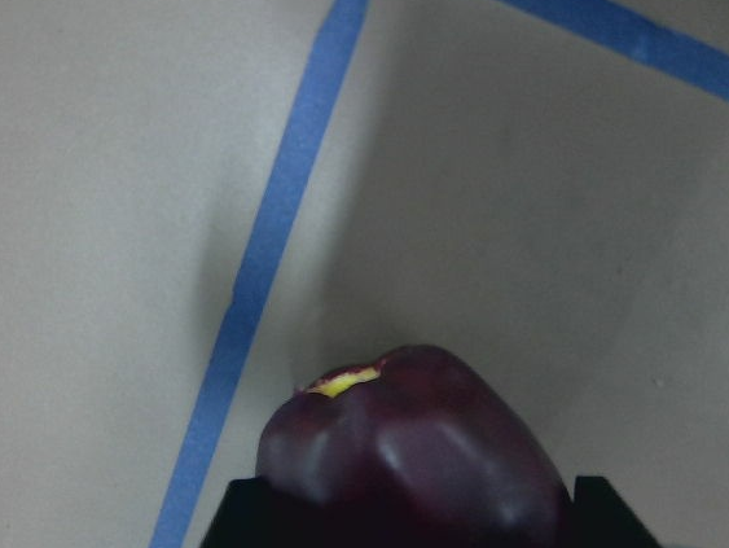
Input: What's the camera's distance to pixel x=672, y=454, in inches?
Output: 7.3 inches
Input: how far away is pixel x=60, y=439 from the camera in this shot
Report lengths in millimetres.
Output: 181 millimetres
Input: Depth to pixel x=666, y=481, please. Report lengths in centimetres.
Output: 18.9 centimetres
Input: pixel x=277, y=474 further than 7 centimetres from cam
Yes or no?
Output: Yes
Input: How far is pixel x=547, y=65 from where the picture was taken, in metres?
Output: 0.149 metres
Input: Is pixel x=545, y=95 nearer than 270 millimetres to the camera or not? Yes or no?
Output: Yes
